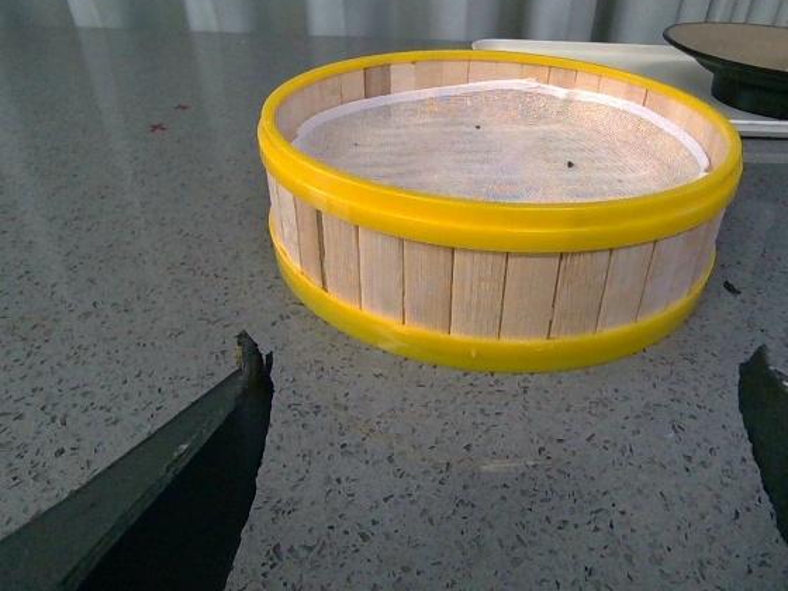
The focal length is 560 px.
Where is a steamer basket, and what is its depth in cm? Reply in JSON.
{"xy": [476, 284], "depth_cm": 19.0}
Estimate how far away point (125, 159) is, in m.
0.36
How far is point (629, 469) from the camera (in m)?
0.17
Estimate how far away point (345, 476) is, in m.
0.17
